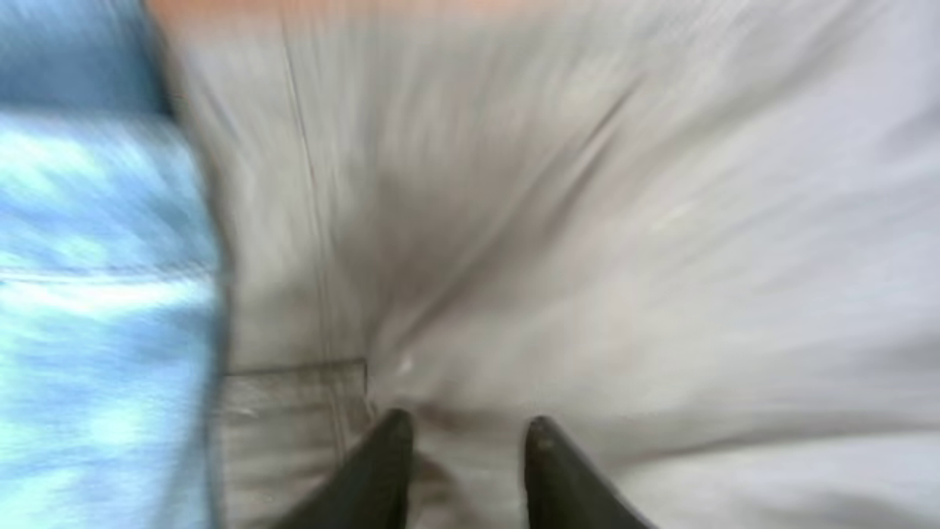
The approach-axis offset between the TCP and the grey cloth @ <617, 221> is 7.8 cm.
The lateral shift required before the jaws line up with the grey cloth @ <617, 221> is 4.9 cm right.
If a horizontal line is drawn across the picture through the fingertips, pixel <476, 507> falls below it.
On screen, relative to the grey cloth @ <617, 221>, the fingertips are lower.
